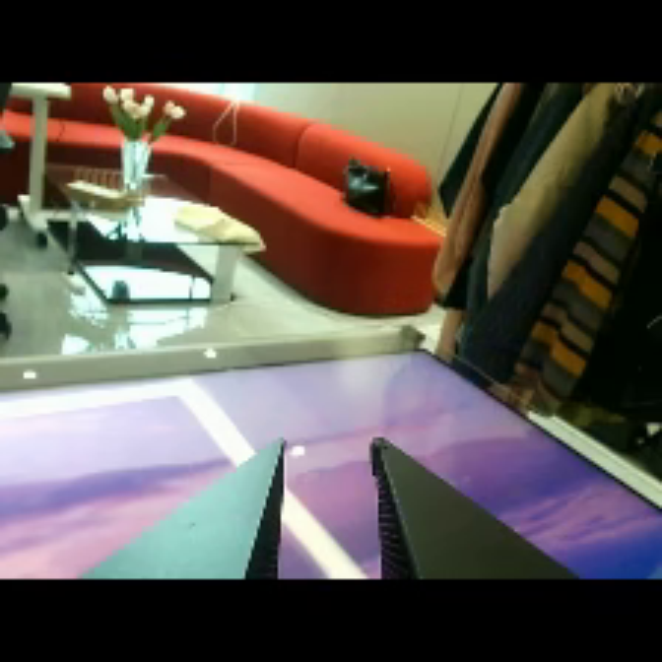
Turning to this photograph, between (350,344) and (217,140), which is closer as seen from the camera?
(350,344)

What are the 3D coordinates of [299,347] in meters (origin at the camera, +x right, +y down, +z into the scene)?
(-0.014, 0.008, 1.143)

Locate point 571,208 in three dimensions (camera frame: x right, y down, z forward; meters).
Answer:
(0.426, -0.217, 1.148)

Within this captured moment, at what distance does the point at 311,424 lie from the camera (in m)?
0.960

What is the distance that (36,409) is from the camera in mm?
859

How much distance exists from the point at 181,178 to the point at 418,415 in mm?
2506

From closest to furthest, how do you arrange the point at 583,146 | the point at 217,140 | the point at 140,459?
the point at 140,459, the point at 583,146, the point at 217,140

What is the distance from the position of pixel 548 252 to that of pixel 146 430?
2.379 ft

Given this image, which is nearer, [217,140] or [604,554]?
[604,554]

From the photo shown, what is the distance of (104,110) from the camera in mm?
3181

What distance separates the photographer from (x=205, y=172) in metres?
3.256

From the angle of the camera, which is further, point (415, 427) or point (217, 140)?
point (217, 140)

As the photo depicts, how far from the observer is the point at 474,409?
3.578 ft

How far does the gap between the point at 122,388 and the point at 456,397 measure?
512 mm

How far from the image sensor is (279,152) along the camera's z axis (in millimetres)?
3477

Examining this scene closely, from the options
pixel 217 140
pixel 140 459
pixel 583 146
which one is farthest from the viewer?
pixel 217 140

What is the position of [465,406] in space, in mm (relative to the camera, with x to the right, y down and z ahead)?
(242, 99, 1097)

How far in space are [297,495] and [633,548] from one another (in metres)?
0.407

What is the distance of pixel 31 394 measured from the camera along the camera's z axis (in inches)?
34.90

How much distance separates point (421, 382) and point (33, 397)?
581mm

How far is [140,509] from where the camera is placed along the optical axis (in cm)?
73.3

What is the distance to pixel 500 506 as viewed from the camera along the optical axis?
868mm

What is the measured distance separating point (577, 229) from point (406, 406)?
0.423 metres
